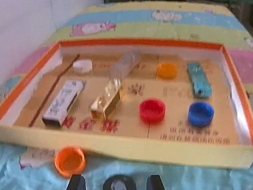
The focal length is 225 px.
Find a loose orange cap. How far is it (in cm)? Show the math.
Position in the image: (69, 161)
Endpoints: (54, 166), (85, 156)
Apparent span = √((85 - 54)² + (166 - 156)²) = 33 px
Actual span ≈ 3.3 cm
Depth = focal length × actual span / apparent span = 225 × 3.3 / 33 = 22.5 cm
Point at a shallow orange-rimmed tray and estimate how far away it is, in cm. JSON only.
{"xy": [158, 154], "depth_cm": 20.6}
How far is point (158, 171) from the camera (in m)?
0.207
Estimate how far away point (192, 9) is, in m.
0.602
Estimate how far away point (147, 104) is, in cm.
26.4
